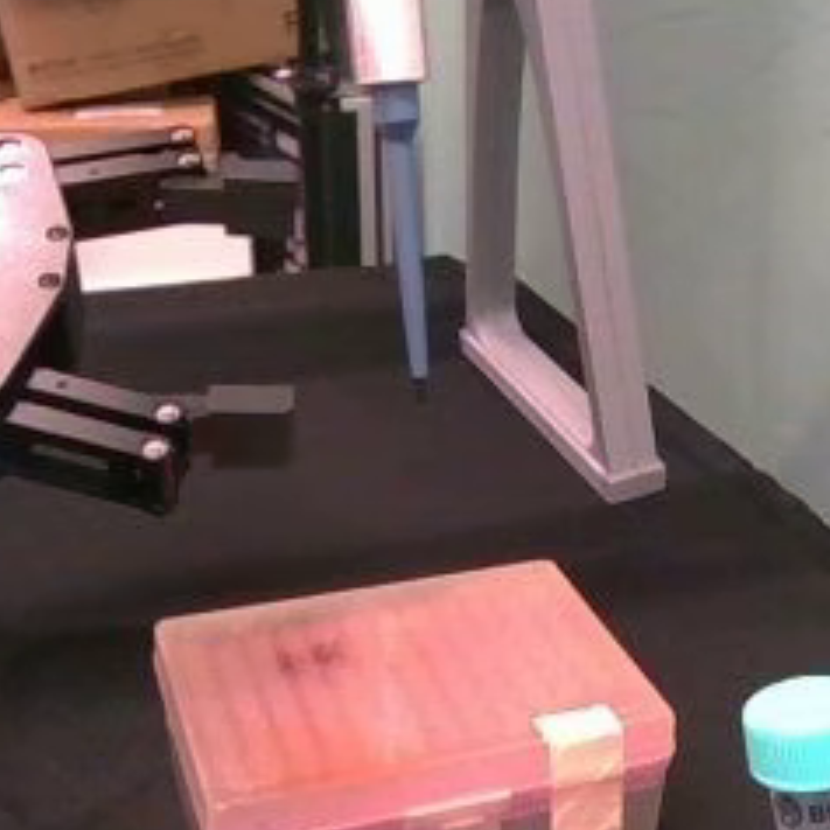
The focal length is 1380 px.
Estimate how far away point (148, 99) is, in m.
1.719
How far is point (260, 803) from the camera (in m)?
0.312
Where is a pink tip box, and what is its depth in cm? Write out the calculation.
Pixel: (379, 740)
Endpoints: (188, 803), (658, 690)
Span in pixels = √((658 - 188)² + (803 - 690)²) = 483 px
True span ≈ 12.0 cm
Depth = focal length × true span / span in pixels = 1380 × 12.0 / 483 = 34.3 cm
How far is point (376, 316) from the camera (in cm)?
71.0
